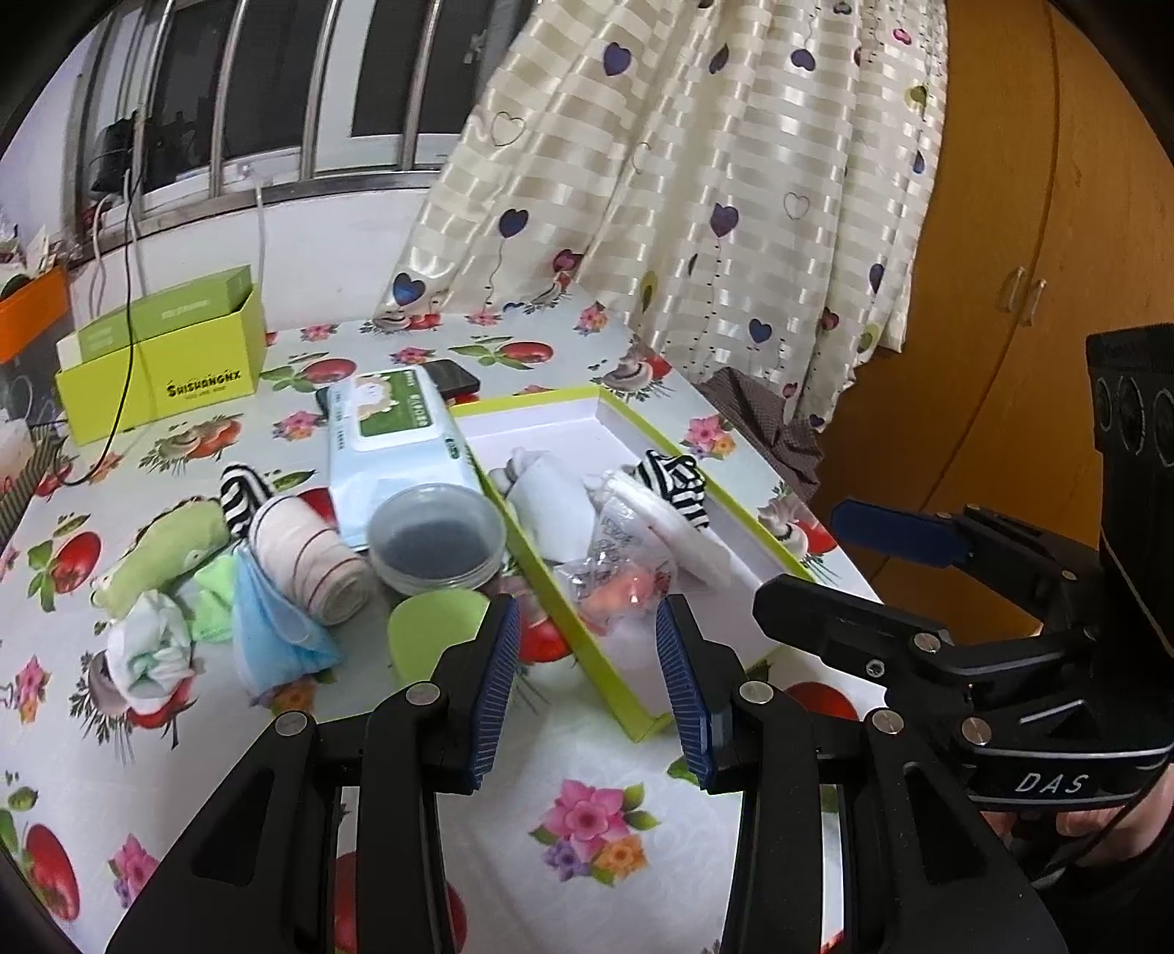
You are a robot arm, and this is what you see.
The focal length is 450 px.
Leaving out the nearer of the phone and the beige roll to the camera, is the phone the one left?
yes
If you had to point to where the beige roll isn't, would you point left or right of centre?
right
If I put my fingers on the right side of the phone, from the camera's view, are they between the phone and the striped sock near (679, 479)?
yes
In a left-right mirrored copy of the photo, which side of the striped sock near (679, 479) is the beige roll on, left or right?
right
